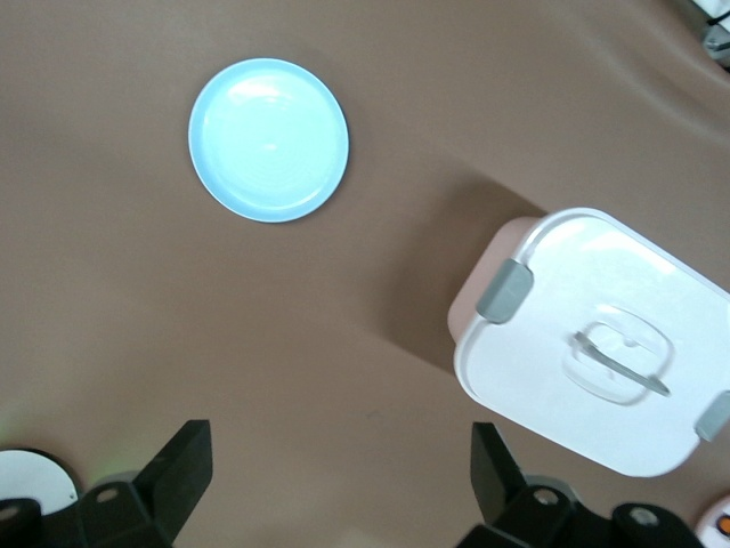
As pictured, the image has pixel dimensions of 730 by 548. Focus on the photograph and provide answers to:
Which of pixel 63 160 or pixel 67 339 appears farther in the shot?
pixel 67 339

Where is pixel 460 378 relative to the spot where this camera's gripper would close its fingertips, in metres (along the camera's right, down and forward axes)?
(0.109, 0.045, 0.310)

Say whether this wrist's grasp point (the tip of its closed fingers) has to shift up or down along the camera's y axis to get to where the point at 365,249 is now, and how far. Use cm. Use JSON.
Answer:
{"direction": "up", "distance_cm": 10.1}

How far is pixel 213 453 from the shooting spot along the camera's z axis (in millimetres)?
639

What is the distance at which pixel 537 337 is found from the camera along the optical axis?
0.46 m

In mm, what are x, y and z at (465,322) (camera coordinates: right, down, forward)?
(113, 51, 515)

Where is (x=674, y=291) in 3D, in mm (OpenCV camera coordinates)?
(324, 14, 464)

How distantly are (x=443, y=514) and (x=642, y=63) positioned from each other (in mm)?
701

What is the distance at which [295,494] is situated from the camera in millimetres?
669

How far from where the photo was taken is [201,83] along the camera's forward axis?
515mm

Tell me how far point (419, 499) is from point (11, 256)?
2.163 feet

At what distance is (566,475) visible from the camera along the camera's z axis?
0.70 meters

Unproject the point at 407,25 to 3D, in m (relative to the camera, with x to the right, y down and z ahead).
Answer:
(0.046, -0.298, 0.517)

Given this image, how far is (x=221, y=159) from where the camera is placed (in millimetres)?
532

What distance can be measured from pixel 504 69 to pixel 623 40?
15.3 centimetres

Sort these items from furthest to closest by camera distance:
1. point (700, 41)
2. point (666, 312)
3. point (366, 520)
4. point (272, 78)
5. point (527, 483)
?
point (366, 520)
point (700, 41)
point (272, 78)
point (666, 312)
point (527, 483)

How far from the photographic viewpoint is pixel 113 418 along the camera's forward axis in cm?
61.2

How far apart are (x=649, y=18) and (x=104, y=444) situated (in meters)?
0.91

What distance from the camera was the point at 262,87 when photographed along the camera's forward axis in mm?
514

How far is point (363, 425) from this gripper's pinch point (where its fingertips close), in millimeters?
507

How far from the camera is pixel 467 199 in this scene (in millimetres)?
576

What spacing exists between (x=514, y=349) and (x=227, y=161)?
396 millimetres

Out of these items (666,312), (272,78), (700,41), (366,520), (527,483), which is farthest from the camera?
(366,520)

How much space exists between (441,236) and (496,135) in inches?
5.71

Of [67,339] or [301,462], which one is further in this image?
[301,462]

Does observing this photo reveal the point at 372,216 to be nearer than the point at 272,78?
No

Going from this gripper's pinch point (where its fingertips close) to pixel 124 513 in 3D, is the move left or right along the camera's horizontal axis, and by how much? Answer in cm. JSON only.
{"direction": "left", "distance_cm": 4.5}
